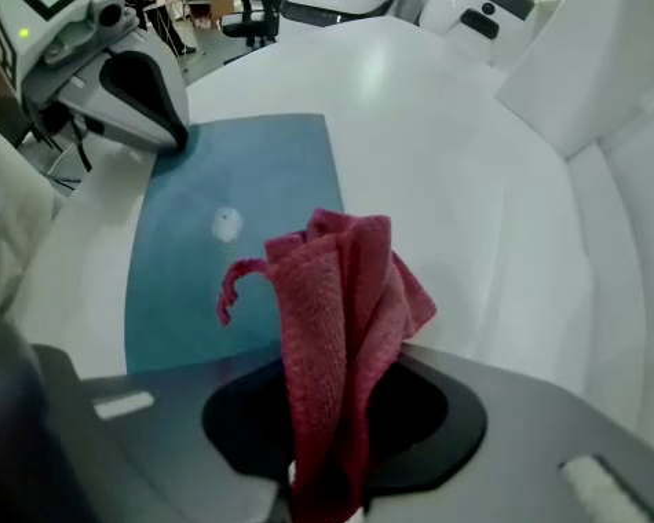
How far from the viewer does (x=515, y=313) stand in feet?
0.45

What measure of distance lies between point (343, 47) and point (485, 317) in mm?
412

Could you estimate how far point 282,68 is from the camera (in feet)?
0.64

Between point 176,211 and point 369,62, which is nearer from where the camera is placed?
point 176,211

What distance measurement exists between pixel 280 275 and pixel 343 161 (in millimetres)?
123

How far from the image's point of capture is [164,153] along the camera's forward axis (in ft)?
0.46

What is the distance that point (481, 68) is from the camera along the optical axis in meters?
0.30

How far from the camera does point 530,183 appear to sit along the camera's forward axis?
191 mm

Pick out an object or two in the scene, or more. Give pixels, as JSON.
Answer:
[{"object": "bunched cloth", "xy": [340, 332]}]

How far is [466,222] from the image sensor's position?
0.518 ft

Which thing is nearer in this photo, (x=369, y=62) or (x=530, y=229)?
(x=530, y=229)

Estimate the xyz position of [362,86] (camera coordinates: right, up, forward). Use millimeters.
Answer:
(39, 213, 198)

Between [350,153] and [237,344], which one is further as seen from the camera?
[350,153]

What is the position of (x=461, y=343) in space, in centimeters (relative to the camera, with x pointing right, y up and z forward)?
(9.5, -6.2, 12.8)

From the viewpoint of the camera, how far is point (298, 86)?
7.29 inches

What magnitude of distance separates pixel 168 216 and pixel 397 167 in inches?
7.32

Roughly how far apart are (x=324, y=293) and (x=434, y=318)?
0.10 m

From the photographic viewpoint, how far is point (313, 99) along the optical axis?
0.18 meters
